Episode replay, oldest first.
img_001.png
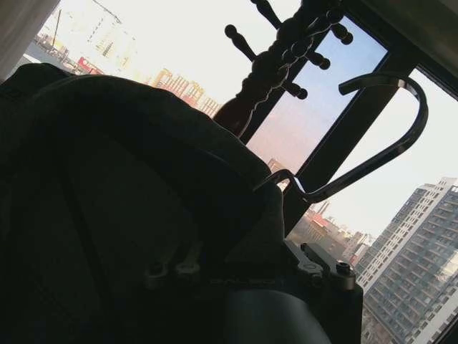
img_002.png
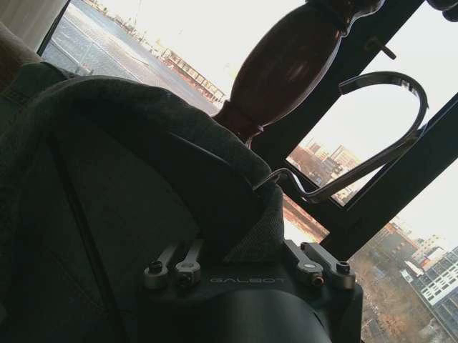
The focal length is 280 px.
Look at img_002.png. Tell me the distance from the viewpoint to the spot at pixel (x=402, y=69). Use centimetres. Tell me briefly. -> Estimated at 113 centimeters.
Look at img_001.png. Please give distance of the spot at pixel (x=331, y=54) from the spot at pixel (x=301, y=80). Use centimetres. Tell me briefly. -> Close to 17 centimeters.
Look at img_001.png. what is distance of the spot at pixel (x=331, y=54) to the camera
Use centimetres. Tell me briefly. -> I'd say 127 centimeters.
